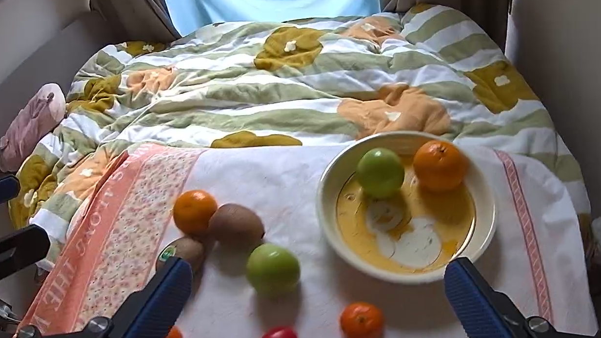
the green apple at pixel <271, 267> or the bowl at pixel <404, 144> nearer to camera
The green apple.

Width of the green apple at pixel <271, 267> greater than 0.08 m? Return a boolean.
False

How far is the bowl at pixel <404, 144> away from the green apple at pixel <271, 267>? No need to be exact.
About 0.22 m.

